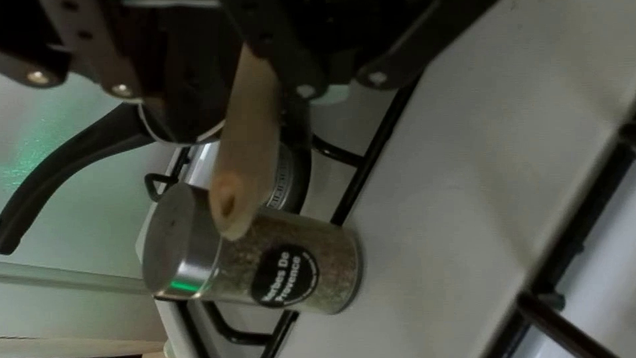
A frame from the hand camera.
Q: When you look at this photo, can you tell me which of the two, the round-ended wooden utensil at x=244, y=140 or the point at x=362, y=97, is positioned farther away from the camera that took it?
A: the point at x=362, y=97
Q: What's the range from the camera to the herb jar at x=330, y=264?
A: 216 mm
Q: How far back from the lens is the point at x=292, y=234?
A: 208 mm
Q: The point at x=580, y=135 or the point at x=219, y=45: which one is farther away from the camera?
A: the point at x=219, y=45
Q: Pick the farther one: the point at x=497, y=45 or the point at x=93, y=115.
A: the point at x=93, y=115
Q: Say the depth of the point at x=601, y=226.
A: 162 mm
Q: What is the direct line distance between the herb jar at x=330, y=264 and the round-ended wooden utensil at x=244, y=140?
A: 86 mm
